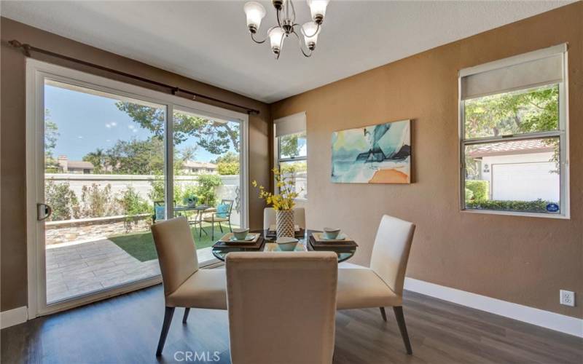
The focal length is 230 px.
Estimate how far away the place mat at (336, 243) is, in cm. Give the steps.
Edge pixels: (307, 241), (355, 242)
Physical size: about 37.4 cm
Size in the image = sqrt((355 - 307)^2 + (242 - 241)^2) = 48 px
Depth = focal length * physical size / size in the image = 230 * 37.4 / 48 = 179.2 cm
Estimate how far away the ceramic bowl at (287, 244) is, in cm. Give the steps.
Edge pixels: (276, 242), (298, 242)
Physical size: about 15.3 cm
Size in the image = 298 - 276 = 22 px
Depth = focal length * physical size / size in the image = 230 * 15.3 / 22 = 160.0 cm
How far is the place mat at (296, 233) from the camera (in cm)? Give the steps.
Edge pixels: (265, 233), (305, 233)
Physical size: about 36.0 cm
Size in the image = 305 - 265 = 40 px
Depth = focal length * physical size / size in the image = 230 * 36.0 / 40 = 207.0 cm
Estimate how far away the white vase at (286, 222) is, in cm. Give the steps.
Edge pixels: (284, 210), (285, 237)
Physical size: about 23.4 cm
Size in the image = sqrt((285 - 284)^2 + (237 - 210)^2) = 27 px
Depth = focal length * physical size / size in the image = 230 * 23.4 / 27 = 199.3 cm
